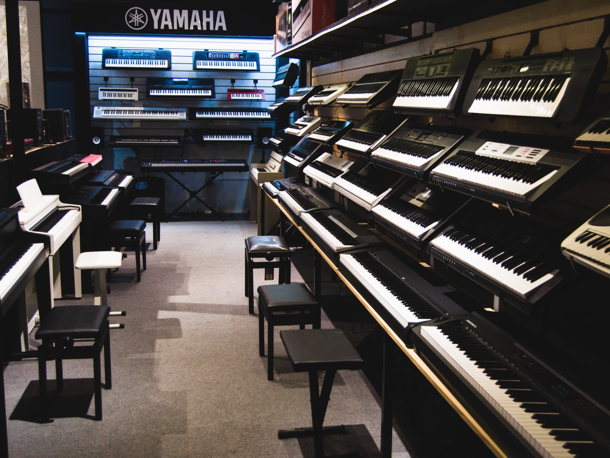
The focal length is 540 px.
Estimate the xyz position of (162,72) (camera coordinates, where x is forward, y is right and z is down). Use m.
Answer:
(7.98, -2.09, -2.30)

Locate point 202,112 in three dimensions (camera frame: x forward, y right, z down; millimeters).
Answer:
(7962, -1501, -1703)

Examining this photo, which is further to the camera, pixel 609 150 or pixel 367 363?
pixel 367 363

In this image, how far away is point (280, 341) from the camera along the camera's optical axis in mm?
3909

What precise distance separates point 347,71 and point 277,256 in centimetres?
198

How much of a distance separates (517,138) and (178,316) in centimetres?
306

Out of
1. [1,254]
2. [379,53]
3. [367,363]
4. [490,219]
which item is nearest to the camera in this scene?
[490,219]

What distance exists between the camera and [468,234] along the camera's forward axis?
7.32 feet

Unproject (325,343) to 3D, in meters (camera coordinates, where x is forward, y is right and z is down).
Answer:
(2.53, 0.10, 0.53)

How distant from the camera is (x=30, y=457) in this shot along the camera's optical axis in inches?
98.8

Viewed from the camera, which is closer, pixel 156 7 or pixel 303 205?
pixel 303 205

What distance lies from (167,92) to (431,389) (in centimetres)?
610

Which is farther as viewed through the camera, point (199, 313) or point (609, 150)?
point (199, 313)

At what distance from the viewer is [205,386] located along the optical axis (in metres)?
3.23

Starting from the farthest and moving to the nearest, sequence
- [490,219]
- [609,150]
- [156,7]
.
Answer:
1. [156,7]
2. [490,219]
3. [609,150]

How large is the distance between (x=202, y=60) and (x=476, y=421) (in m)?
7.22

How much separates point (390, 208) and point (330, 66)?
3192 mm

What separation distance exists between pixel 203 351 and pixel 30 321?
1.33 metres

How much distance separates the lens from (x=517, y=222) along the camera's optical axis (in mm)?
2095

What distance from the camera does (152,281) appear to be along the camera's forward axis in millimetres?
5204

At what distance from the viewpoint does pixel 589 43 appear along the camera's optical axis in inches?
78.5

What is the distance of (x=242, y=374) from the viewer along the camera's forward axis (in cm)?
339

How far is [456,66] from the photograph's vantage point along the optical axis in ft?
8.35
